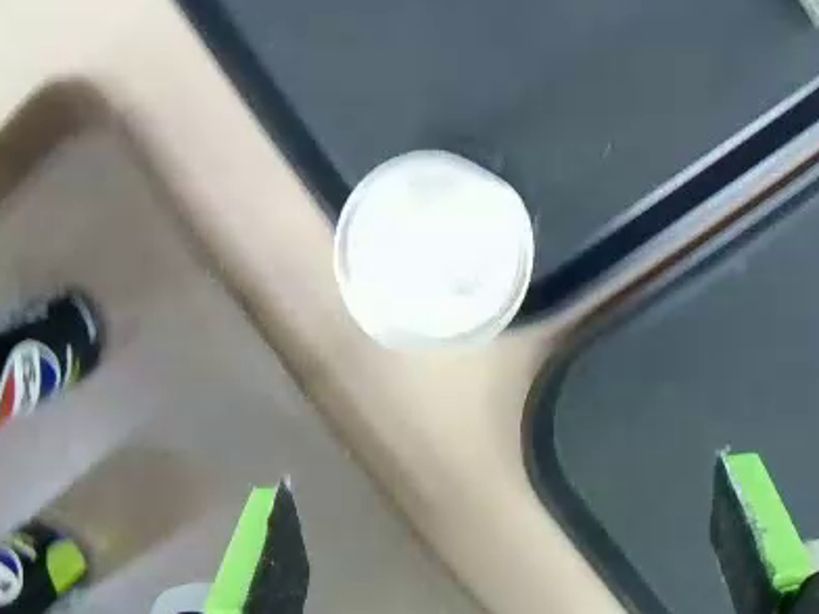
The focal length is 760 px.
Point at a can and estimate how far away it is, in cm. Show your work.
Position in the image: (435, 251)
Edge pixels: (335, 248), (533, 248)
Apparent size = 533 - 335 = 198 px
Real size ≈ 5.1 cm
Depth = focal length * real size / apparent size = 760 * 5.1 / 198 = 19.6 cm
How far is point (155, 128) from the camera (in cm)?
31.5
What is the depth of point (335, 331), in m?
0.32
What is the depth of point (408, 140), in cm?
30.5
